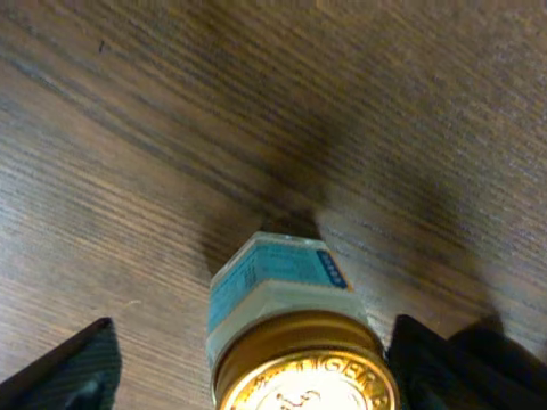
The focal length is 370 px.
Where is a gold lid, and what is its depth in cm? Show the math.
Location: (303, 363)
Edges: (222, 360), (382, 360)
Apparent size = 382 − 222 = 160 px
Physical size ≈ 3.2 cm
Depth = focal length × physical size ÷ apparent size = 370 × 3.2 ÷ 160 = 7.4 cm
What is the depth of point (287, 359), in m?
0.068
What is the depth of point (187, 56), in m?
0.100
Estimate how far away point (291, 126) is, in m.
0.108
